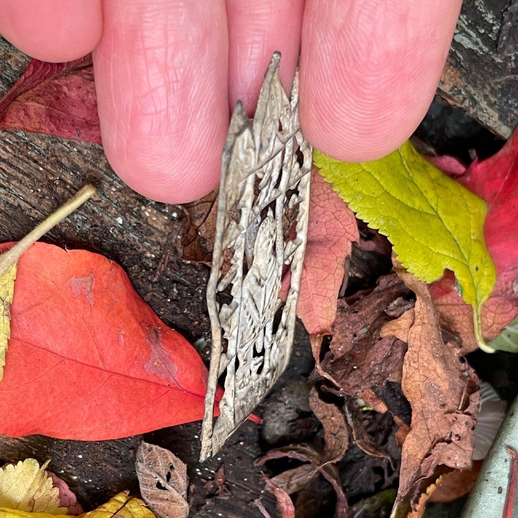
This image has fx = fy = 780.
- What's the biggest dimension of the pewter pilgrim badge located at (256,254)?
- ~0.052 metres
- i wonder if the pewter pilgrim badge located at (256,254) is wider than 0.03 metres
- nope
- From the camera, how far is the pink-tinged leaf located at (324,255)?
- ~0.107 metres
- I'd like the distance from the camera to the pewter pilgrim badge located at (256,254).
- ~0.098 metres
